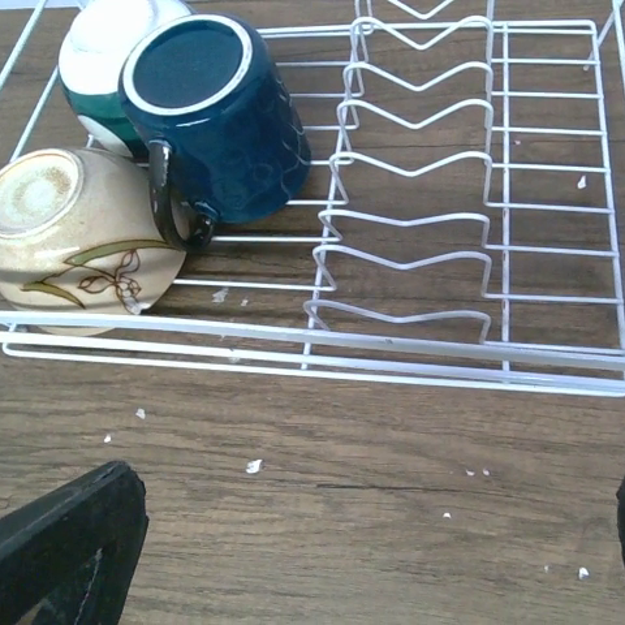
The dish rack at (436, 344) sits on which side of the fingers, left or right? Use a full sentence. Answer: Horizontally, the dish rack at (436, 344) is offset from the gripper to the right.
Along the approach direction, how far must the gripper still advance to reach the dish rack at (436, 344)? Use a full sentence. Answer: The remaining forward travel before the fingers are even with the dish rack at (436, 344) is 8.6 centimeters.
